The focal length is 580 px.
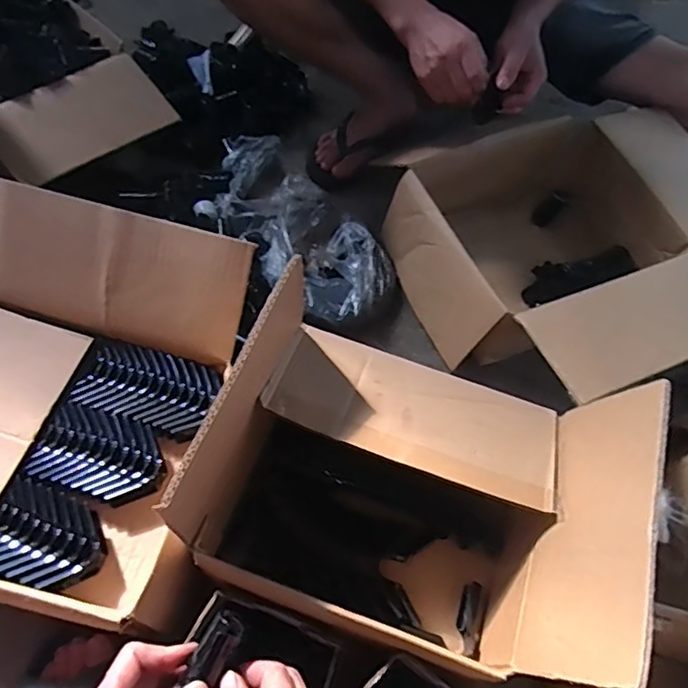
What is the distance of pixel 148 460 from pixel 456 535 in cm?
36.8

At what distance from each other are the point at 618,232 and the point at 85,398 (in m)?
0.789

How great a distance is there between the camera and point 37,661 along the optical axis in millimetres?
584

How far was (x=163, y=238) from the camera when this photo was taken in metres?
0.631

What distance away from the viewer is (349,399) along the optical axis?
609 millimetres

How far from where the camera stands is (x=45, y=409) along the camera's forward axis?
2.060ft

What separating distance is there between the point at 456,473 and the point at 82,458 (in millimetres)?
385

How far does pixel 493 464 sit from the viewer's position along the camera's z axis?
0.575 meters

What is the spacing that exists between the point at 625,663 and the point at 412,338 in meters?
0.486

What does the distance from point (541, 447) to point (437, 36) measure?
52.0cm

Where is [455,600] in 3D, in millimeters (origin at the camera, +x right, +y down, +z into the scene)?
(127, 291, 657)

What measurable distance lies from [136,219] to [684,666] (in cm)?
77.4

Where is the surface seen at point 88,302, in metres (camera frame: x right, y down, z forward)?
(-0.289, -0.047, 0.656)

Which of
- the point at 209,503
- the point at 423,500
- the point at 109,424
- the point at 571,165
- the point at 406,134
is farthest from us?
the point at 406,134

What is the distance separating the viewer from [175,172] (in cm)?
100.9

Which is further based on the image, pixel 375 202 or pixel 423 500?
pixel 375 202

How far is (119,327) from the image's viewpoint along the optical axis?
66.4 centimetres

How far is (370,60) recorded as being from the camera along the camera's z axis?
3.009 ft

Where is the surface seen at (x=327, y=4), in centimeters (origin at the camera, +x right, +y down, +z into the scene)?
(-2.3, -48.8, 83.1)

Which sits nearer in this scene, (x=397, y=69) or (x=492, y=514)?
(x=492, y=514)

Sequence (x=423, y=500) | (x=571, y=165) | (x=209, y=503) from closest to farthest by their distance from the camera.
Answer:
(x=209, y=503)
(x=423, y=500)
(x=571, y=165)

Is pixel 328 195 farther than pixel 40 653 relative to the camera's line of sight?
Yes

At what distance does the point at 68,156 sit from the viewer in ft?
2.676
